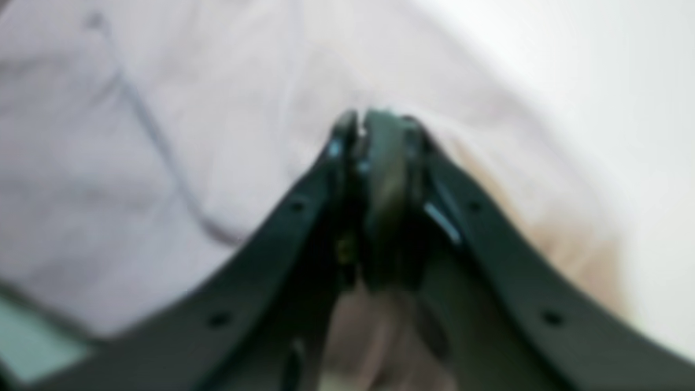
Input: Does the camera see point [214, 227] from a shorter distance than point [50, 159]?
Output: Yes
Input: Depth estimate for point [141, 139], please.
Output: 12 inches
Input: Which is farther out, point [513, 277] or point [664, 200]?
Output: Point [664, 200]
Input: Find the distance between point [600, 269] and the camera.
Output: 8 inches
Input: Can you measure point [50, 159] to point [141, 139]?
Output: 3 inches
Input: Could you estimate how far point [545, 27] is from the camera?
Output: 10 inches
